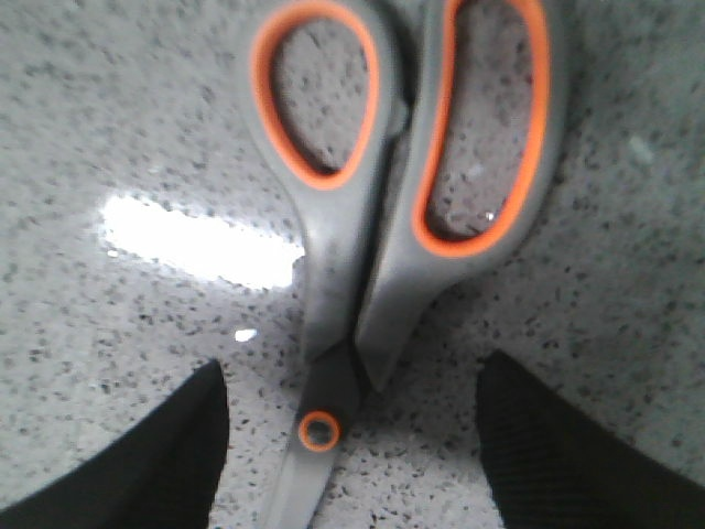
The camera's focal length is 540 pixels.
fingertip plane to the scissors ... 2.3 cm
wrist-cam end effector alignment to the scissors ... right by 0.3 cm and up by 1.6 cm
